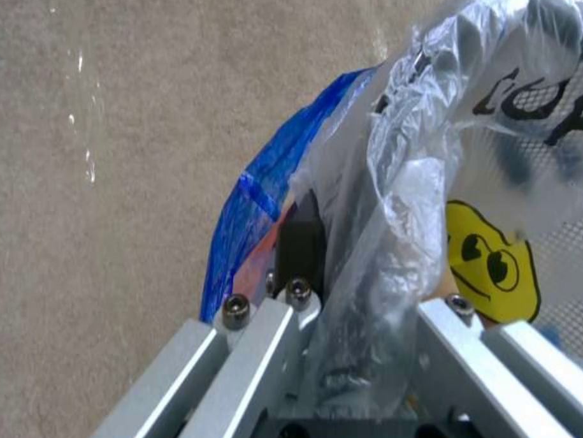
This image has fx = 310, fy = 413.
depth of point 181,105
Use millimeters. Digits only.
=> 440
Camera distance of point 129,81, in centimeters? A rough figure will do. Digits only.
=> 42
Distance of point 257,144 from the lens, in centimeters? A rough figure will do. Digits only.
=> 47
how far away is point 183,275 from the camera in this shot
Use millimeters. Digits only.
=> 384
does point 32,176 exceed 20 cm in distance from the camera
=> yes
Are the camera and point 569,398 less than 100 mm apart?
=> yes
